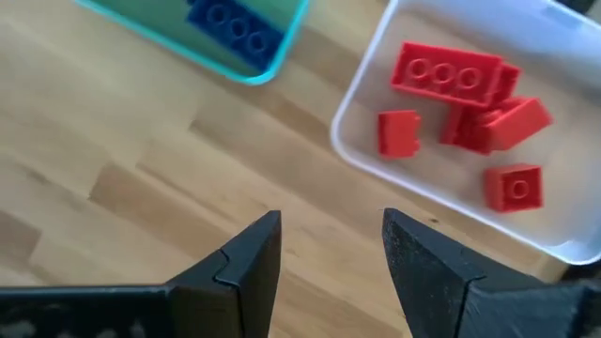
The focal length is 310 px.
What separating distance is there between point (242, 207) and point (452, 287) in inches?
8.11

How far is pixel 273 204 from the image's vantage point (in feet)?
0.826

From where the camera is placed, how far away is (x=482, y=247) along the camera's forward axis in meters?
0.258

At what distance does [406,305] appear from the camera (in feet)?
0.284

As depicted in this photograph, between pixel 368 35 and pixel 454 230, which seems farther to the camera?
pixel 454 230

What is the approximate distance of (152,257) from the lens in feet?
0.842

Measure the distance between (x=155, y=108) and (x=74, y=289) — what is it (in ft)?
0.767

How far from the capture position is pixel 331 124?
0.801ft

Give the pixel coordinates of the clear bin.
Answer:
[470,151]

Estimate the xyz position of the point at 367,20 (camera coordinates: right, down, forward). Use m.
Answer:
(0.047, -0.116, 0.233)

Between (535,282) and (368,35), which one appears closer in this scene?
(535,282)

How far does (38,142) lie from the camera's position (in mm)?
243

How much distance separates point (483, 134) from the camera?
20.5 cm

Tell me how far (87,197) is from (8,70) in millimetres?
114

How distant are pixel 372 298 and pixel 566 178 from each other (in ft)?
0.625

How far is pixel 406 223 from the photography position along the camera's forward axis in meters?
0.090

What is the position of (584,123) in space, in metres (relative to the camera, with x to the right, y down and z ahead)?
(0.225, -0.038, 0.244)

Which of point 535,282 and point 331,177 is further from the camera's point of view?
point 331,177
